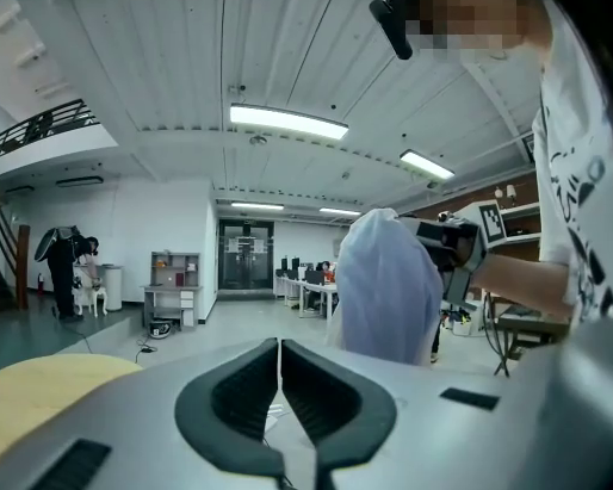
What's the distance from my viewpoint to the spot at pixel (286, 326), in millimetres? ~3033 mm
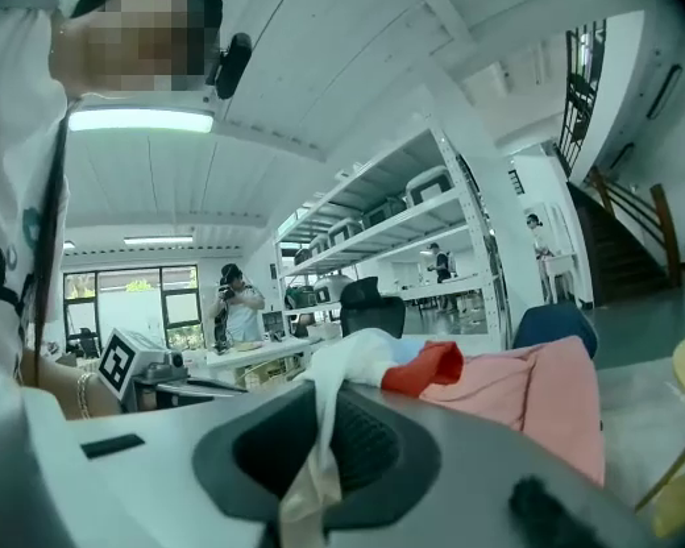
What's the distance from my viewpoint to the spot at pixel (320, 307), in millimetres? ~1672 mm
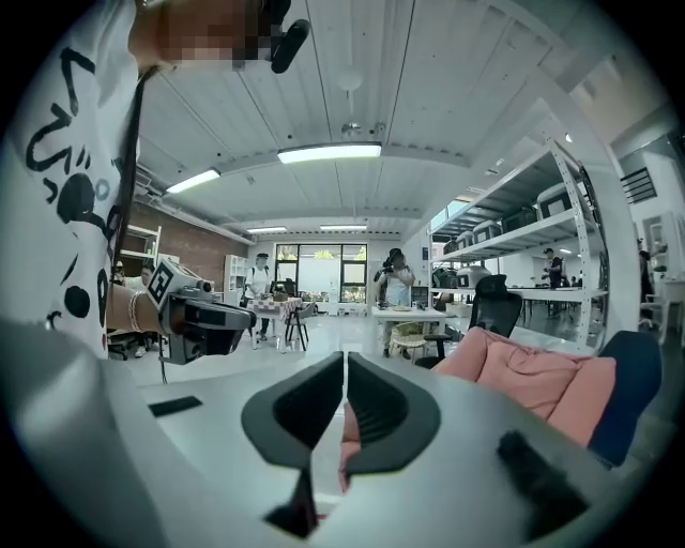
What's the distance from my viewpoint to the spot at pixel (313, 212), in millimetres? ~3749 mm
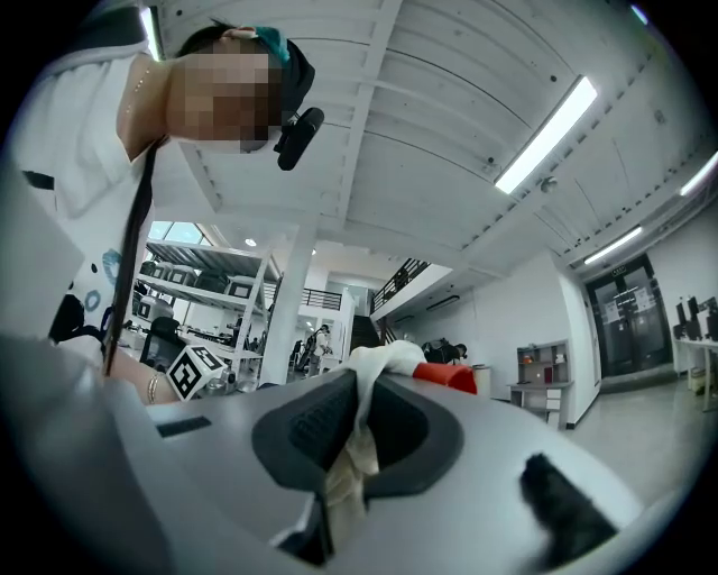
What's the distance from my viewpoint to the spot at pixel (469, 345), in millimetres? ~3413 mm
